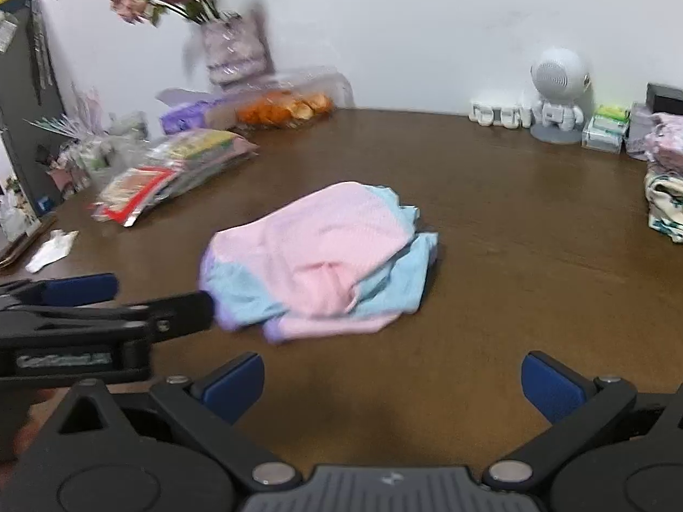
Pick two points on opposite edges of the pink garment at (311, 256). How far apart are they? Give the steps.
True size ≈ 12.7 cm
Opposite edges: (269, 293), (380, 198)
Size in pixels = √((380 - 269)² + (293 - 198)²) = 146 px
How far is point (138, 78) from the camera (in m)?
1.25
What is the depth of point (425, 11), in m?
0.58
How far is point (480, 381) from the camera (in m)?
0.24
